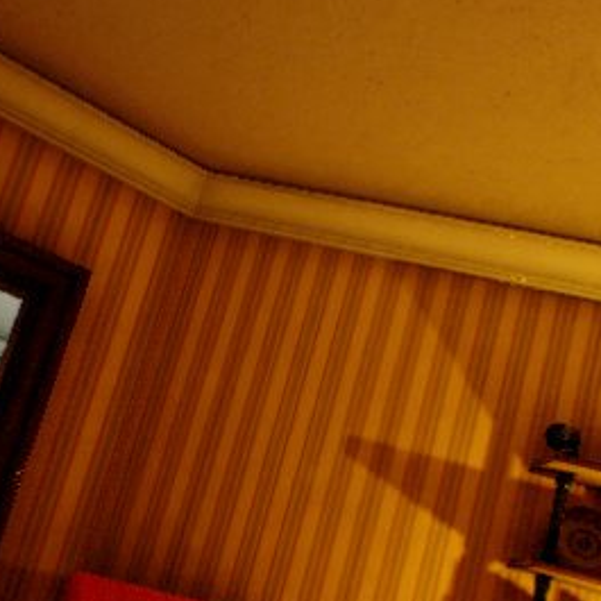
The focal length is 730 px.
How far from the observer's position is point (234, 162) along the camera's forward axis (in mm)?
3677

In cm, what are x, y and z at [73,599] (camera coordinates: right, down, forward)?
(-84, 111, 247)

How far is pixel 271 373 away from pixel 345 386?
362mm

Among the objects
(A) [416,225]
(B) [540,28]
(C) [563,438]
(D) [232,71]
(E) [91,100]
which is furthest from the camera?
(A) [416,225]

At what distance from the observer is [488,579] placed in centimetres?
320

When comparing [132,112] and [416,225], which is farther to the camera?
[416,225]

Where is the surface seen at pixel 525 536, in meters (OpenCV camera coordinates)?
(0.97, 1.05, 3.27)

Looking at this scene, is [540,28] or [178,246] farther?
[178,246]

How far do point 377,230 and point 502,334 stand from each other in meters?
0.77

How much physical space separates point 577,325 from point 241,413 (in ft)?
5.24

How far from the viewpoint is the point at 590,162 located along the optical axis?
3.08 metres

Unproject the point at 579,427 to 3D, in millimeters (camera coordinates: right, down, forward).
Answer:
(1219, 591, 3440)

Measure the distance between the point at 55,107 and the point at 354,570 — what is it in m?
2.53

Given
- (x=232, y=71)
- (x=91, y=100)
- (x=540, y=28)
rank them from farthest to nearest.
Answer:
(x=91, y=100) → (x=232, y=71) → (x=540, y=28)

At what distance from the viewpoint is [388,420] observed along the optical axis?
3.46m

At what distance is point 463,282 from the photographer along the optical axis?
3694 millimetres

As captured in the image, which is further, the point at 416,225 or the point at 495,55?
the point at 416,225

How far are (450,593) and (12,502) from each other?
1.96 meters

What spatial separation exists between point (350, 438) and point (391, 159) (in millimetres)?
1255

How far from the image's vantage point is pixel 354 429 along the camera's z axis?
344 cm

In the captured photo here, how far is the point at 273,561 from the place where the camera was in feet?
10.6

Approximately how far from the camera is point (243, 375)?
354 centimetres

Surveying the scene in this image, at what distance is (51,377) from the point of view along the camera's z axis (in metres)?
3.11
